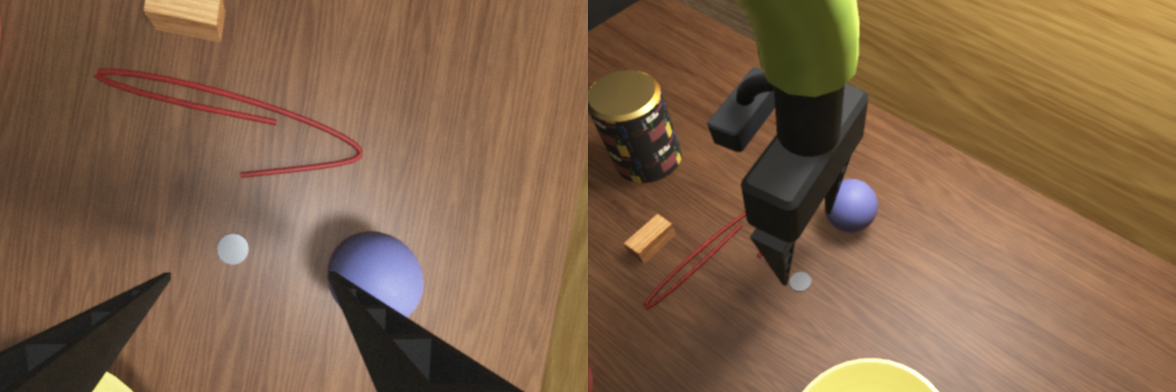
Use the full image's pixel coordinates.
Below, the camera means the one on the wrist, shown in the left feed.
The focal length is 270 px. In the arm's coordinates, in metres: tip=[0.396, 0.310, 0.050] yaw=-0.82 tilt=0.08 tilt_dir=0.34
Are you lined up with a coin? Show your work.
Coin: at (232, 249)
Where the gripper would land: (253, 253)
Gap right in the image ≈ -0.015 m
Gap up in the image ≈ 0.003 m
Image right, in the arm's axes = (cos(yaw), sin(yaw)) = (cos(-0.82), sin(-0.82)) = (0.682, -0.731)
Image up, in the arm's axes = (-sin(yaw), cos(yaw)) = (0.731, 0.682)
Move = gap right × image right + gap up × image up = -0.015 × (0.682, -0.731) + 0.003 × (0.731, 0.682) = (-0.008, 0.013) m
New position = tip + move = (0.396, 0.310) + (-0.008, 0.013) = (0.388, 0.323) m
Distance to move = √((-0.008)² + 0.013²) = 0.015 m
Lined up (within 0.02 m)? 0.015 < 0.02, so yes
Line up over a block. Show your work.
Block: at (185, 9)
Where the gripper would land: (253, 253)
Gap right in the image ≈ -0.042 m
Gap up in the image ≈ 0.160 m
Image right, in the arm's axes = (cos(yaw), sin(yaw)) = (cos(-0.82), sin(-0.82)) = (0.682, -0.731)
Image up, in the arm's axes = (-sin(yaw), cos(yaw)) = (0.731, 0.682)
Move = gap right × image right + gap up × image up = -0.042 × (0.682, -0.731) + 0.160 × (0.731, 0.682) = (0.088, 0.140) m
New position = tip + move = (0.396, 0.310) + (0.088, 0.140) = (0.484, 0.450) m
Distance to move = √(0.088² + 0.140²) = 0.165 m
Lined up before the move (within 0.02 m)? 0.165 ≥ 0.02, so no
